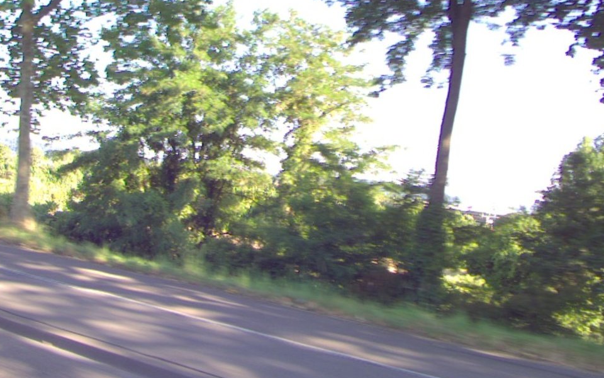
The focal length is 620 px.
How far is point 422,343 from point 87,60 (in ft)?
37.9

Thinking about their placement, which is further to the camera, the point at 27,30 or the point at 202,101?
the point at 202,101

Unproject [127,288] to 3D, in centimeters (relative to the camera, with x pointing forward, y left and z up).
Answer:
(784, 227, -124)

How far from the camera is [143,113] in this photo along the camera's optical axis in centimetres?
2780

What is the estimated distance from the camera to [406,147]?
92.5ft

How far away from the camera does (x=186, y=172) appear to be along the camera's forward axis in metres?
28.6

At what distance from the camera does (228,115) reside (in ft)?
88.8

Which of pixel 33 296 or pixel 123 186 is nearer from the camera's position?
pixel 33 296

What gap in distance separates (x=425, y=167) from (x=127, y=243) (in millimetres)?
17209

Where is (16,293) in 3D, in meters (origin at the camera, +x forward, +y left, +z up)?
(6.82, 3.30, -1.16)

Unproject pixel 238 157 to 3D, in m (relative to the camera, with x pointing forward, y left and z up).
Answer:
(33.00, 3.43, 1.58)

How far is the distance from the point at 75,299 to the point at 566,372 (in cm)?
524

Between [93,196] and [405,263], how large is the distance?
60.2 ft

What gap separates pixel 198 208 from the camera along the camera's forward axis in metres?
26.1

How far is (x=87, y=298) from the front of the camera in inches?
275

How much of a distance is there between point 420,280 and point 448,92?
4145 mm

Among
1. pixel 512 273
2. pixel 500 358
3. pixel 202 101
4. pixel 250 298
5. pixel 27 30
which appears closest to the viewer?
pixel 500 358

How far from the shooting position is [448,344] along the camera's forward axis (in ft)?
23.1

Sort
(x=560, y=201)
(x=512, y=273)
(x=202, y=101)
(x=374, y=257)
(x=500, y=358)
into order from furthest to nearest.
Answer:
1. (x=512, y=273)
2. (x=202, y=101)
3. (x=560, y=201)
4. (x=374, y=257)
5. (x=500, y=358)

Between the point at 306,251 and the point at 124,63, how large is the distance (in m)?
6.32

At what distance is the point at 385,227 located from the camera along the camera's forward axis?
16195 mm

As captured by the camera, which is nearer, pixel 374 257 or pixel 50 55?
pixel 50 55

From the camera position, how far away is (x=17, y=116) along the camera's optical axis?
11.3m
